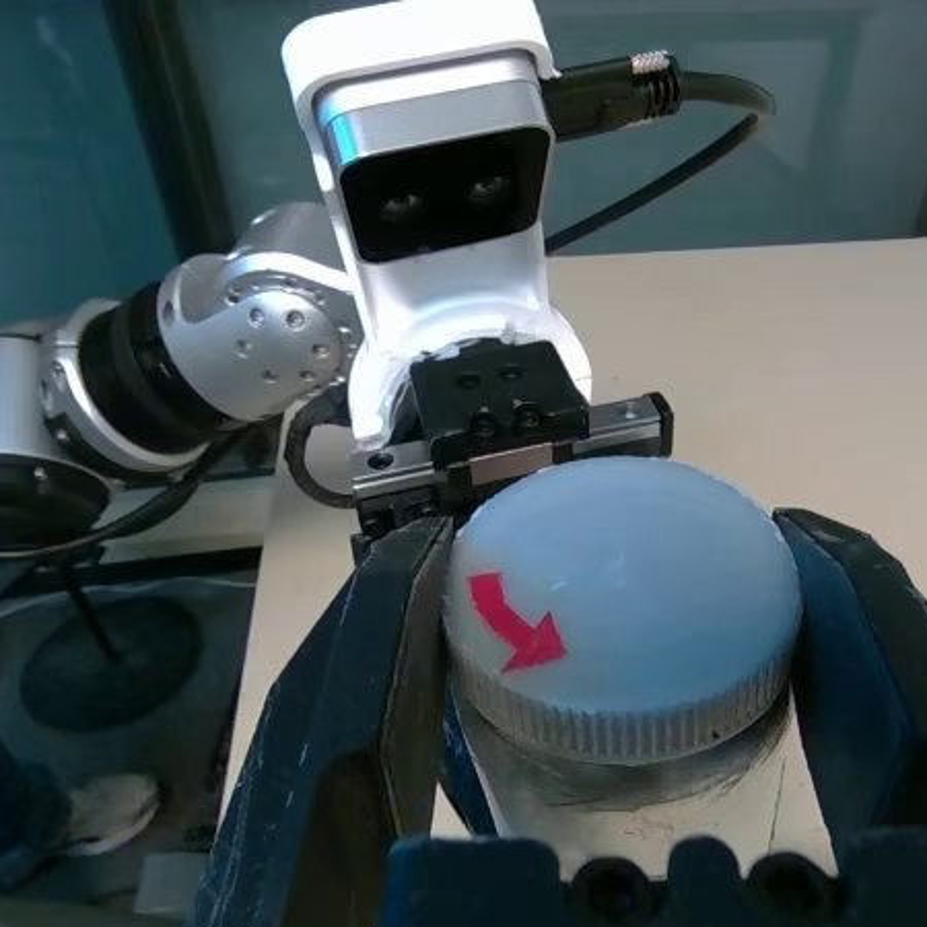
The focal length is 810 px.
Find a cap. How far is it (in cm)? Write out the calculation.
Position in the image: (623, 616)
Edges: (443, 610), (800, 610)
Size in pixels = 800 − 443 = 357 px
Physical size ≈ 4.9 cm
Depth = focal length × physical size / size in pixels = 810 × 4.9 / 357 = 11.1 cm
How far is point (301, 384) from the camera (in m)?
0.305
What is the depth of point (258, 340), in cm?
28.6
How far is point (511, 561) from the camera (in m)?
0.115
